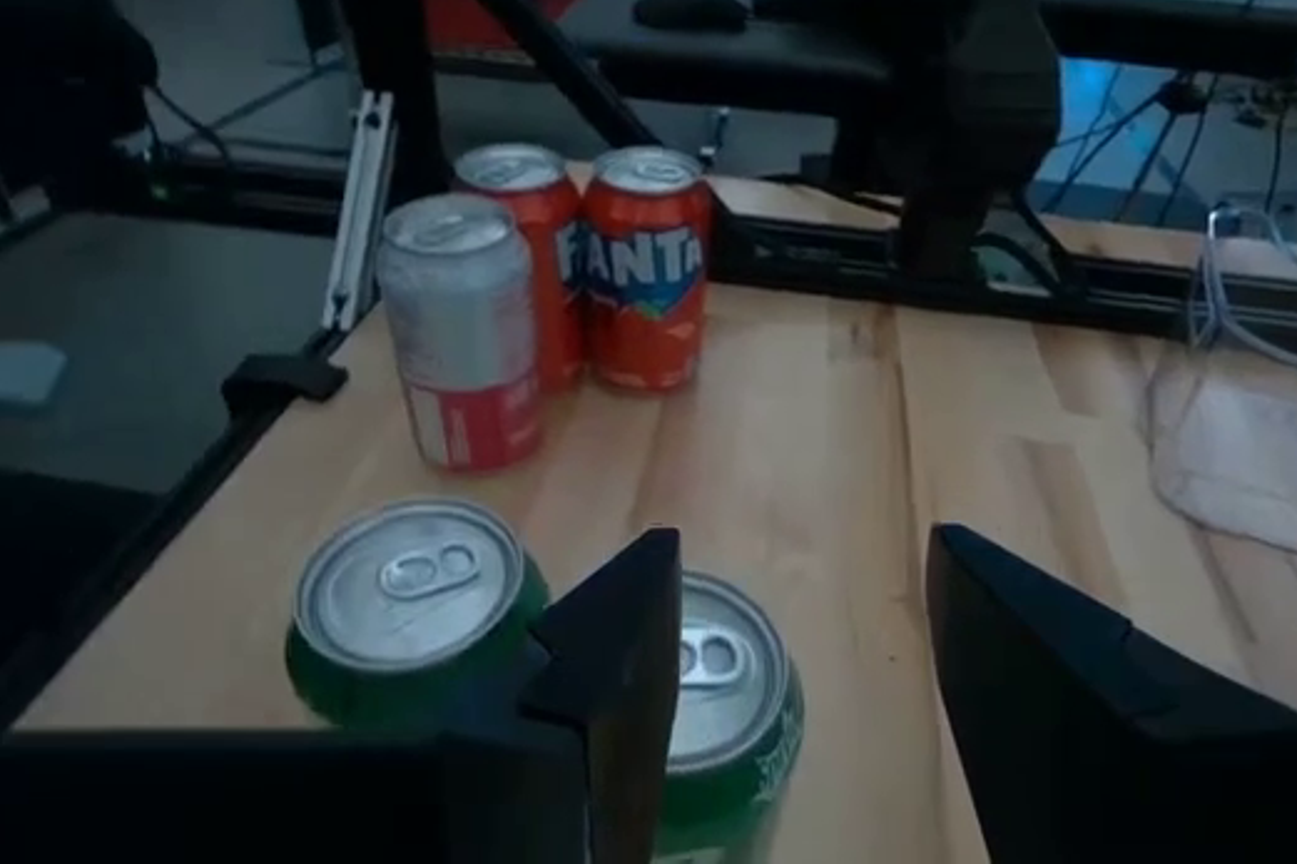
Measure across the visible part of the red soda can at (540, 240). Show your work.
Physical size ~ 11.4 cm
Edge pixels: (502, 146), (584, 349)
Size in the image = sqrt((584 - 502)**2 + (349 - 146)**2) = 219 px
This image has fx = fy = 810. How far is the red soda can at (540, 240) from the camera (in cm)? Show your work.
Distance = focal length * physical size / size in the image = 810 * 11.4 / 219 = 42.2 cm
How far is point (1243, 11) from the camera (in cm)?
75.4
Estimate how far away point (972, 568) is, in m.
0.088
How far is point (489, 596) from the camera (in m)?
0.198
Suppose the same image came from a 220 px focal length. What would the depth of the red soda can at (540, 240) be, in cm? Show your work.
Distance = focal length * physical size / size in the image = 220 * 11.4 / 219 = 11.5 cm
